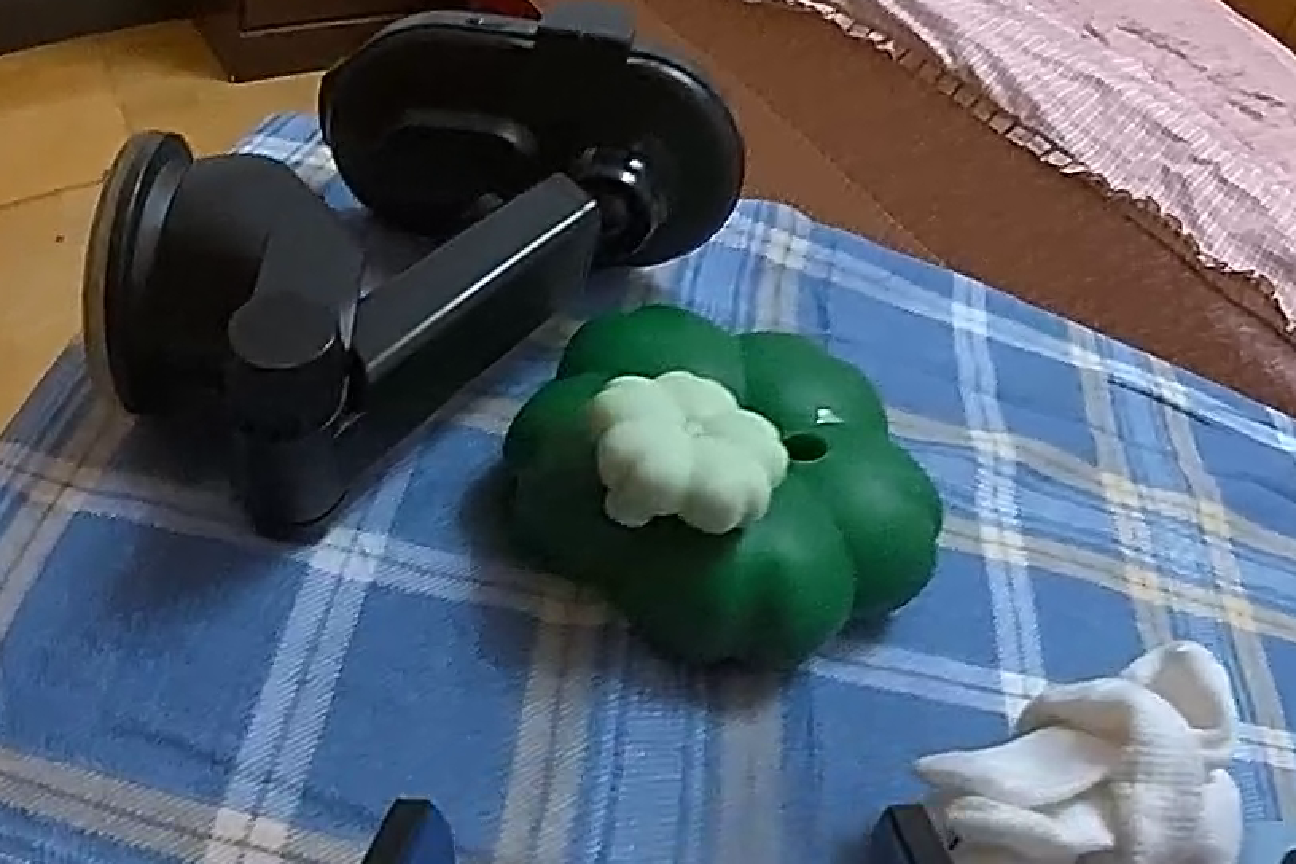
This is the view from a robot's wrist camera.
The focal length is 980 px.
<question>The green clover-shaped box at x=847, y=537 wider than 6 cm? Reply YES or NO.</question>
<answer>YES</answer>
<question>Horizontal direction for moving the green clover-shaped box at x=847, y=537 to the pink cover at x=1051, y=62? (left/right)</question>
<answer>right</answer>
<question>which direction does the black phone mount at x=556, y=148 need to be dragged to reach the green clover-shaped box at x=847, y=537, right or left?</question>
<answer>right</answer>
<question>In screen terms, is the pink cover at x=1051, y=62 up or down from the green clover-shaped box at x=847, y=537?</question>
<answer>up</answer>
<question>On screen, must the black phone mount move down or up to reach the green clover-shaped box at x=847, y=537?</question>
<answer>down</answer>
